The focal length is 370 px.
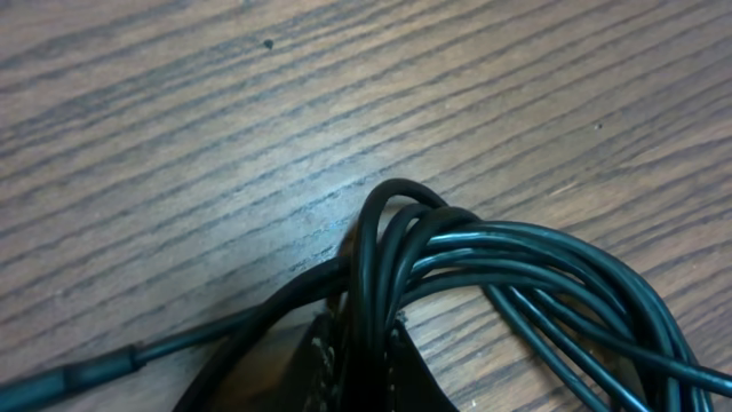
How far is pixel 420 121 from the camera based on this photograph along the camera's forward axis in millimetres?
124

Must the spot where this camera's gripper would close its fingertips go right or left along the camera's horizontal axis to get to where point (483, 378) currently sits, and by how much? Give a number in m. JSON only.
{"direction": "right", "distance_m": 0.034}

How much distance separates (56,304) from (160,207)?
0.109 feet

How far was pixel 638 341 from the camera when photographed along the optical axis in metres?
0.102

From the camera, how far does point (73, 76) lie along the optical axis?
4.26 inches

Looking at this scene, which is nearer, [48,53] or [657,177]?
[48,53]

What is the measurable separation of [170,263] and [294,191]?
0.126ft

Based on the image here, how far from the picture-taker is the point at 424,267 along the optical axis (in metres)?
0.101

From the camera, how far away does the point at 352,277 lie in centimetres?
8.9

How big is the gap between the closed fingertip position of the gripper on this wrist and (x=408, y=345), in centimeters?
2.2

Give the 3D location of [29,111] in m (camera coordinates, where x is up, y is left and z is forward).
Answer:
(0.027, 0.095, 0.103)

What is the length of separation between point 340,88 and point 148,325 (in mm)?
88

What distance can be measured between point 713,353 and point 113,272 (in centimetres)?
18.2

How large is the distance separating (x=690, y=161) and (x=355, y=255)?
13.8 cm

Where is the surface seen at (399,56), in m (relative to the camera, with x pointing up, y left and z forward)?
(0.053, -0.011, 0.130)

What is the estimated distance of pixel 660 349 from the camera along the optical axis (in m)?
0.097

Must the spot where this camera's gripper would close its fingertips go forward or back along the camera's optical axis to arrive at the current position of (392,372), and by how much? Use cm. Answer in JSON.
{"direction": "back", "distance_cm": 2.9}

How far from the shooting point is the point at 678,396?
0.098 meters

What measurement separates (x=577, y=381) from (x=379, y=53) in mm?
119

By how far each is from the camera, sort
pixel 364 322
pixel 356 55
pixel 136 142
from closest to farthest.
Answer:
pixel 364 322, pixel 136 142, pixel 356 55

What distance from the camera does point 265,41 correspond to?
0.122 metres

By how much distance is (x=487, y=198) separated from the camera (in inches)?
4.74

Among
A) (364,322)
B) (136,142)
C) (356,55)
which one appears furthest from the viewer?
(356,55)

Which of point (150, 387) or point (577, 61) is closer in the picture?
point (150, 387)

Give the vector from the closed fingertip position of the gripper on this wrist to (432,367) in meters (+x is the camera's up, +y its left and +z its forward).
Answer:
(-0.011, -0.019, 0.008)

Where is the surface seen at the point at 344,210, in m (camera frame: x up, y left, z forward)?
(-0.001, 0.007, 0.111)
